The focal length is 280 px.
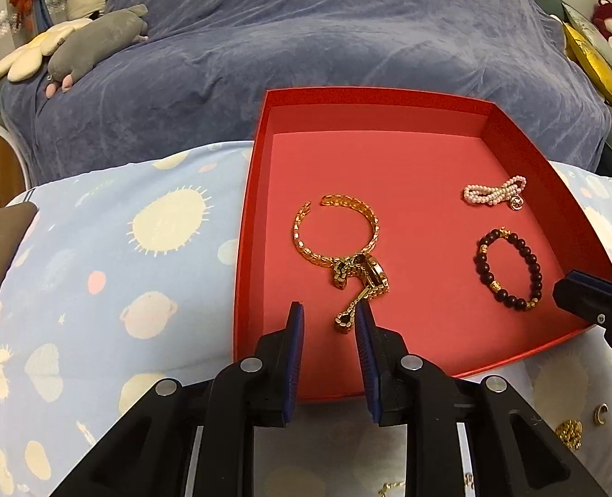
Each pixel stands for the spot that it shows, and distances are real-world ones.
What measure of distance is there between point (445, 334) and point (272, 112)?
0.238 meters

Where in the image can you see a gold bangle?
[357,265]

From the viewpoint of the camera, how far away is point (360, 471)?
0.103m

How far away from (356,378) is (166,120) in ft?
2.358

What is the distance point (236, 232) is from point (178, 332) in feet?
0.260

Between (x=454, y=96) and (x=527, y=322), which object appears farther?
(x=454, y=96)

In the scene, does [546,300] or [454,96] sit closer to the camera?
[546,300]

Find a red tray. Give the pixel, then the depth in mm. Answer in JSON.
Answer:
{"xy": [416, 106], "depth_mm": 238}

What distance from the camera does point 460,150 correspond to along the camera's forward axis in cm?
24.5

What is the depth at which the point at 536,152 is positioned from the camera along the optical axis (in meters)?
0.177

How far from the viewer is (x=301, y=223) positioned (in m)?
0.195

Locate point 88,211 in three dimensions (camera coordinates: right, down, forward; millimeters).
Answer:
(-213, -34, 214)

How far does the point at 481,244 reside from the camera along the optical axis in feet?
0.579

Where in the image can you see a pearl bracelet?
[496, 192]

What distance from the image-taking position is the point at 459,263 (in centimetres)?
17.2

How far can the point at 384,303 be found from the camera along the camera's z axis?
0.159 meters

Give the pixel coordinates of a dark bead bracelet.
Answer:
(510,270)

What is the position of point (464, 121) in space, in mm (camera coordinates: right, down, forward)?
(167, -136, 244)

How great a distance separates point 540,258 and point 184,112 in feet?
2.410

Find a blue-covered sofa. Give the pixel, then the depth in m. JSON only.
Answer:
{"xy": [325, 27], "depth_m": 0.574}

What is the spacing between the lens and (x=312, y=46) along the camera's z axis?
52.3 centimetres

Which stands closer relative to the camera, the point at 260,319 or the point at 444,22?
the point at 260,319
